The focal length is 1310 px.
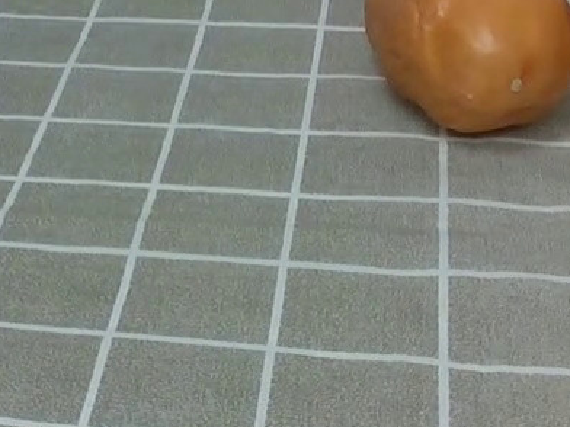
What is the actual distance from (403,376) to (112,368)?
0.260ft

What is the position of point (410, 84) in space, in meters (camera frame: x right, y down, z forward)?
(0.042, -0.044, 0.459)

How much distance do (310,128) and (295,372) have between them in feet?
0.422

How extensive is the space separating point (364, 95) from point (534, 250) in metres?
0.104

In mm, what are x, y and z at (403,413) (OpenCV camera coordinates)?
(31, 52, 352)

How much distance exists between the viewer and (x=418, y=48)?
449 millimetres

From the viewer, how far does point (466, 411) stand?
13.94 inches

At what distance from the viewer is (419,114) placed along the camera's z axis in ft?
1.561

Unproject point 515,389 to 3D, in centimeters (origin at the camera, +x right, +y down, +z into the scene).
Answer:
(6.0, 4.7, 36.1)

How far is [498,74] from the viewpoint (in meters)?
0.436

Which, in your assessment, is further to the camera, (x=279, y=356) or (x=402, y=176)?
(x=402, y=176)

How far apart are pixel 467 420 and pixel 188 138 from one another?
0.160m

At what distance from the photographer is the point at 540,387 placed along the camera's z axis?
36.2 centimetres

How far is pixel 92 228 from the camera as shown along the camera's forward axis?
419 millimetres

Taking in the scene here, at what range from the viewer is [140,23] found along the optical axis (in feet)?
1.750

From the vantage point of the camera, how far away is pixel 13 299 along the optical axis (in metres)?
0.387

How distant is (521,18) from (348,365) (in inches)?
5.42

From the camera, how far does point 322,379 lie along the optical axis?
0.362 meters

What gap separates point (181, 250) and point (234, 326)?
0.133ft
